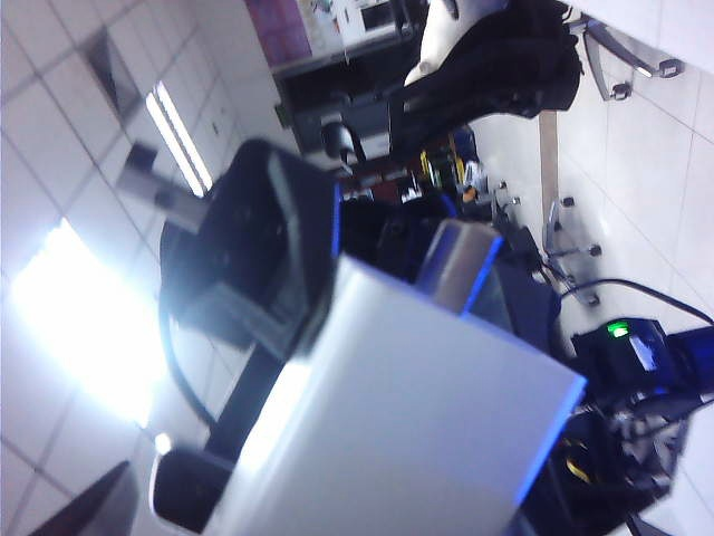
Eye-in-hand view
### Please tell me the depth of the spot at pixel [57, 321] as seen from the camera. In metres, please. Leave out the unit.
2.596

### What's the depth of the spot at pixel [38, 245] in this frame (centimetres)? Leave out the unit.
261.3

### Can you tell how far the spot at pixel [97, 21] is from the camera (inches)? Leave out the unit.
147.7

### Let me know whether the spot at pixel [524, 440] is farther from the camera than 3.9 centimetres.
yes

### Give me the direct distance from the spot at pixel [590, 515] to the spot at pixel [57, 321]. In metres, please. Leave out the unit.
2.571

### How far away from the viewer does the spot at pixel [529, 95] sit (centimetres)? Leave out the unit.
179.4

